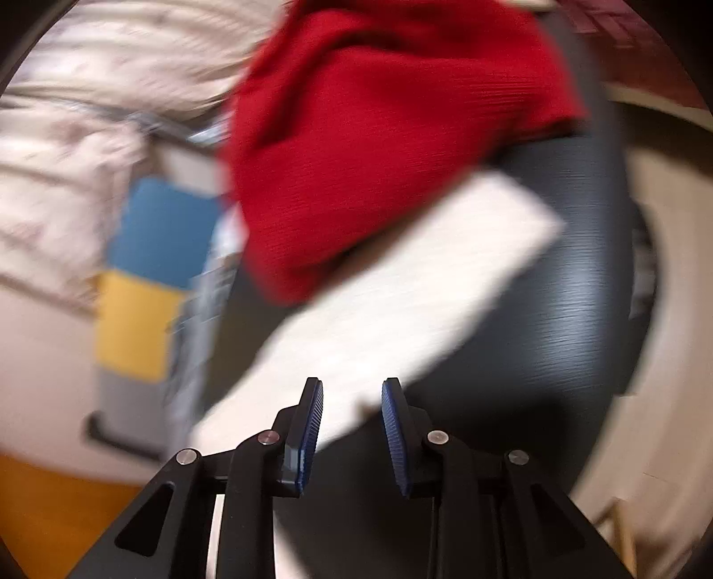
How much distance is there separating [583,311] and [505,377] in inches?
2.24

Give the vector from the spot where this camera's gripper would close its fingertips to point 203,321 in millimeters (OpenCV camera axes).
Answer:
(-465, -11, 665)

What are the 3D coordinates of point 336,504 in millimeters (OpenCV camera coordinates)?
(-11, 163, 193)

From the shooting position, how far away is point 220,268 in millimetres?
795

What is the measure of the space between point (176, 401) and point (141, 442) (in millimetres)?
417

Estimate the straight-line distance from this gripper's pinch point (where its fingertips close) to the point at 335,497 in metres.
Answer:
0.139

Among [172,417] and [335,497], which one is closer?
[335,497]

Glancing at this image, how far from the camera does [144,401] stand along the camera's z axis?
870 mm

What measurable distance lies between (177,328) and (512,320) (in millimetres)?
988

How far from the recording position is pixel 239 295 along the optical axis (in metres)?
0.444

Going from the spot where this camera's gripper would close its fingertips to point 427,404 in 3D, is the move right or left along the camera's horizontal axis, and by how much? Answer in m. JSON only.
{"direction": "right", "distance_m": 0.048}

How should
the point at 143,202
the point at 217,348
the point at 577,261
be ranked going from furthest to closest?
the point at 143,202
the point at 217,348
the point at 577,261

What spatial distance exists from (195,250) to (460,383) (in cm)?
99.9

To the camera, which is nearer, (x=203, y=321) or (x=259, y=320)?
(x=259, y=320)

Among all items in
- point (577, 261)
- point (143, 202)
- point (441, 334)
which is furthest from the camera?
point (143, 202)

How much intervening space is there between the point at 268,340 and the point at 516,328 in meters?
0.274

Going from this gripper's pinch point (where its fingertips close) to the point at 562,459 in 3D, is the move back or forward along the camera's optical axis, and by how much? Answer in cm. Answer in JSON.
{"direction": "back", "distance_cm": 3.5}

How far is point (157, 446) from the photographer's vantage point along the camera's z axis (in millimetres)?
926

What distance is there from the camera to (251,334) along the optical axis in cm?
37.2

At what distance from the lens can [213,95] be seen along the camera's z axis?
807 millimetres

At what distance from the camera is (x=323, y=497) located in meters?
0.206

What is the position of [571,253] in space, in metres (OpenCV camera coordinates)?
(0.122, -0.033, 0.111)

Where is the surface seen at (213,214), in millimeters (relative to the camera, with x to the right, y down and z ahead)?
(-502, -369, 887)

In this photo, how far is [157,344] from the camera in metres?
0.862

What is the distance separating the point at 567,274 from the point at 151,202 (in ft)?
3.817

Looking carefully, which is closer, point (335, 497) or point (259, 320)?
point (335, 497)

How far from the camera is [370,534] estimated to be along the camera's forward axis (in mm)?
163
